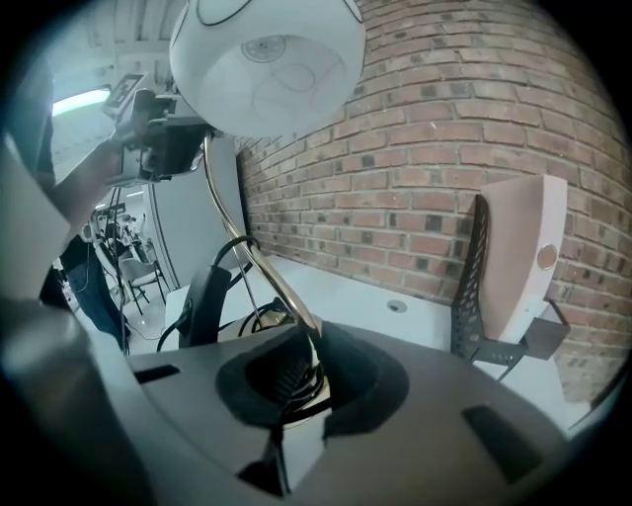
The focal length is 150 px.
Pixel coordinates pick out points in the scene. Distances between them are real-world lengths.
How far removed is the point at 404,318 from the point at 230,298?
0.553 meters

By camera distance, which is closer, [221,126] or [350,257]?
[221,126]

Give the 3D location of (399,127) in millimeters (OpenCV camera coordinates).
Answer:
(220, -325, 296)

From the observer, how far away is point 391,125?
305 mm

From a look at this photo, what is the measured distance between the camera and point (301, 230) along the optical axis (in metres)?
0.667

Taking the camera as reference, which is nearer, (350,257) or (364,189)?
(364,189)

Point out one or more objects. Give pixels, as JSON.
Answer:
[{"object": "black cord", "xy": [219, 252]}, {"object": "globe", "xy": [267, 64]}]

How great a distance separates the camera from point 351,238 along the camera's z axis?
0.507 metres

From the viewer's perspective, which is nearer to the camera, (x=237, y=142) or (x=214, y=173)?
(x=214, y=173)

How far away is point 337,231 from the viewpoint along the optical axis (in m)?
0.540

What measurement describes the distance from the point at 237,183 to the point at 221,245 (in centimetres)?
40.0

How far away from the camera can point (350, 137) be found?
395 mm

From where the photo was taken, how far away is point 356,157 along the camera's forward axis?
0.404 m

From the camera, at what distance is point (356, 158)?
405 mm

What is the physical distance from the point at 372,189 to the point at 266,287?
50.2 centimetres

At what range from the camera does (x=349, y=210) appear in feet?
1.586

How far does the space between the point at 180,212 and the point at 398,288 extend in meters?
1.037

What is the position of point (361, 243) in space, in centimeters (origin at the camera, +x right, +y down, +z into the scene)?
(15.3, -2.5, 48.5)
